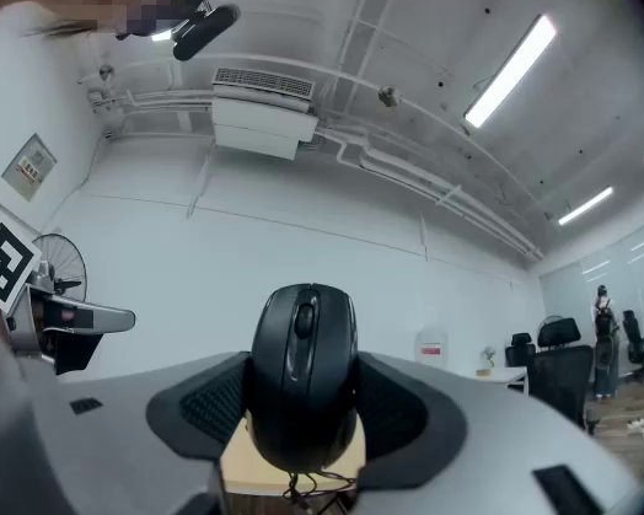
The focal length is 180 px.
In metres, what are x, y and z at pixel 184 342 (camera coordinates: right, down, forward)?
(-0.993, 0.627, 1.071)

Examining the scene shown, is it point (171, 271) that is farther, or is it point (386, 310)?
point (386, 310)

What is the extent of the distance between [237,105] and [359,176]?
5.349 feet

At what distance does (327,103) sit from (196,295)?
2162 mm

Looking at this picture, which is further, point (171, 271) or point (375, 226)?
point (375, 226)

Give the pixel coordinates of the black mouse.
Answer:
(300, 373)

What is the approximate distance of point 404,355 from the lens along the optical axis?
60.70 inches

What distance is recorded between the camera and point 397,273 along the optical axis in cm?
187.4

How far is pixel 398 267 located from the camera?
191.4cm

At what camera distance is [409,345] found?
1594 millimetres

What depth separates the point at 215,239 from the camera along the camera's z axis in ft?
4.761

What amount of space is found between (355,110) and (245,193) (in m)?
1.655

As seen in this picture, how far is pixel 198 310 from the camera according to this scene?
1.191 metres

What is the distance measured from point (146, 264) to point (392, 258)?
233.9 cm

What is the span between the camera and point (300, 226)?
1753 mm

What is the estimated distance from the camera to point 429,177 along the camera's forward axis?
1796mm

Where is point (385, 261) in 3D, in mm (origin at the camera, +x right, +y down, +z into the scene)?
(654, 36, 1890)

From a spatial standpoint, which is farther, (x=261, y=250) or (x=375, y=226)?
(x=375, y=226)
